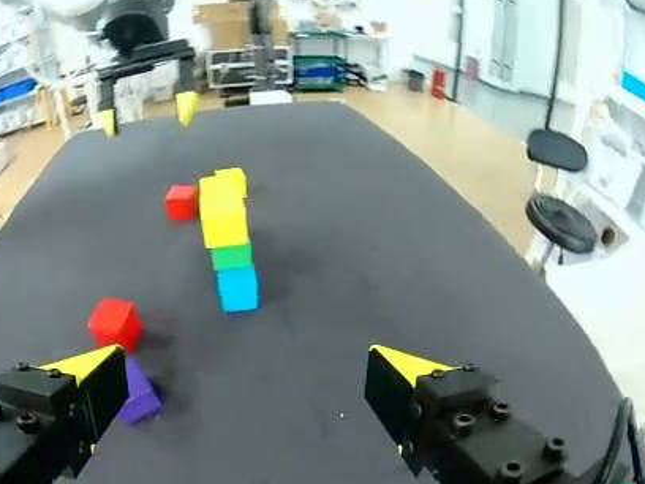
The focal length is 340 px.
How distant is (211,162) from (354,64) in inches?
169.67

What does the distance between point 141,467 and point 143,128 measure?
2.145ft

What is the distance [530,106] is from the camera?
3174 millimetres

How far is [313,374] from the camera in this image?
0.232m

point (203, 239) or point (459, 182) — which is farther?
point (459, 182)

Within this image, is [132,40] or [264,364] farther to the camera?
[132,40]

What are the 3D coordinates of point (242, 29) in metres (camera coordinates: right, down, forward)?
(-0.797, -2.409, 3.145)

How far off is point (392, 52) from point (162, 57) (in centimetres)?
494.8

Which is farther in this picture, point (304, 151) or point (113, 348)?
point (304, 151)

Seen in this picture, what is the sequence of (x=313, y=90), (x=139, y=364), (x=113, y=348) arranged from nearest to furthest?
(x=113, y=348) < (x=139, y=364) < (x=313, y=90)

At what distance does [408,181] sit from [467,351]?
0.937 feet

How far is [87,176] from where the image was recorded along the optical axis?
1.436 feet

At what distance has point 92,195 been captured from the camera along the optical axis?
395 millimetres

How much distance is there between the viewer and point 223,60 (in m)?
3.192

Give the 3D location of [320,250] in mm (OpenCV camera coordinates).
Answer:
(-2, 9, 342)

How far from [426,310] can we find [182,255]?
9.55 inches

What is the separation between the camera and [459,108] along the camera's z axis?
390.3cm

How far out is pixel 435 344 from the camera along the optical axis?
0.854ft

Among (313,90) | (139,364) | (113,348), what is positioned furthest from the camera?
(313,90)

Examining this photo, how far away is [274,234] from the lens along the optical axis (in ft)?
1.167

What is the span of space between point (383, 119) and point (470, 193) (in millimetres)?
1397

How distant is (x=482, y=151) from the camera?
2.790 m

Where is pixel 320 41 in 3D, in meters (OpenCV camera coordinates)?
(0.071, -2.499, 3.674)
